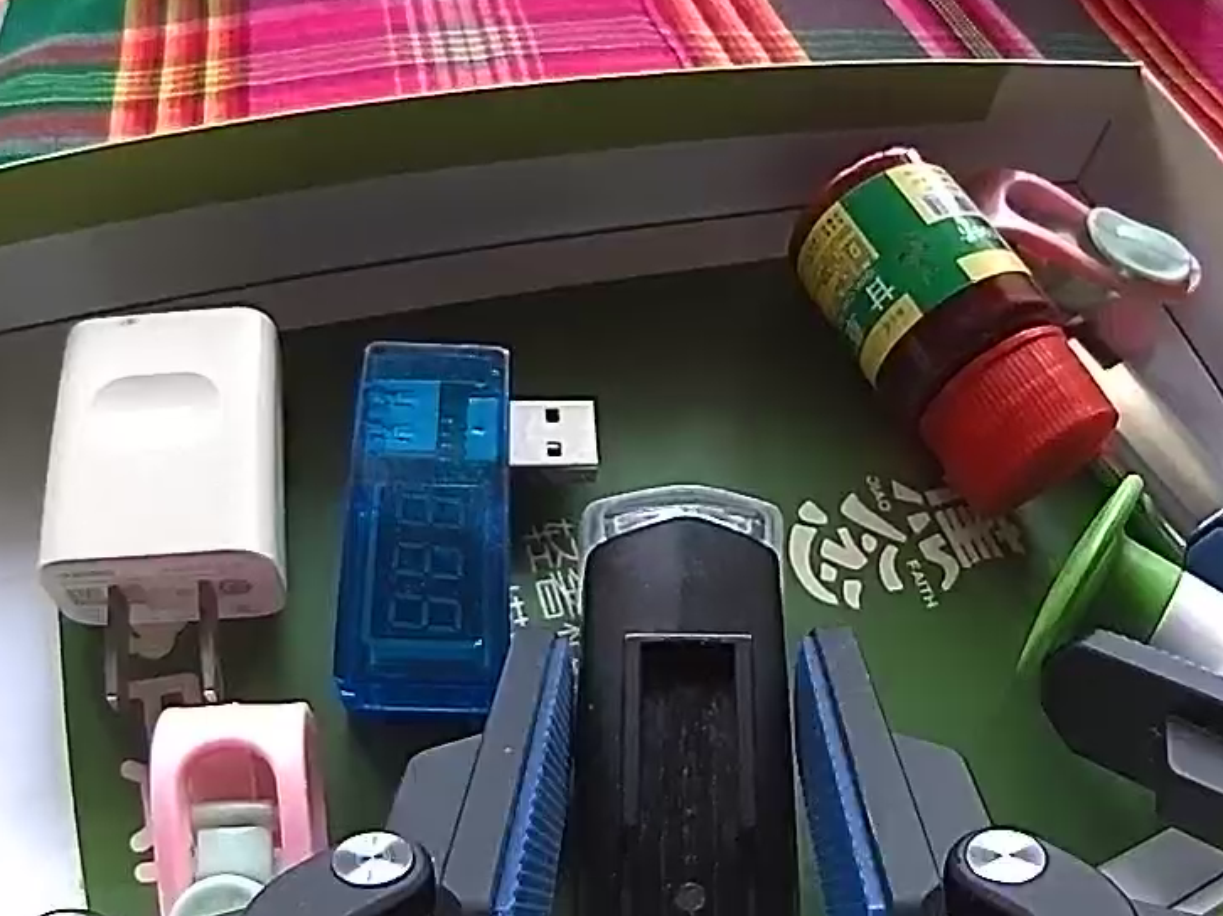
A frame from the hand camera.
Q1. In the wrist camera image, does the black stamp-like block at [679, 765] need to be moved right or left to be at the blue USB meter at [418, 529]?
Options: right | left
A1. left

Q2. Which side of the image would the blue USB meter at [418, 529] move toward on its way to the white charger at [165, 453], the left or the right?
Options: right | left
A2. left

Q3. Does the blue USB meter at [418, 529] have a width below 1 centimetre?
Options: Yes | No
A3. No

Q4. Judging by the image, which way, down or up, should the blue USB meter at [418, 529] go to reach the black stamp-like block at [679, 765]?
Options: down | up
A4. down

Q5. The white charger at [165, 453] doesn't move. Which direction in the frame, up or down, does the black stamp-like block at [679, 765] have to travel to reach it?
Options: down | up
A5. up

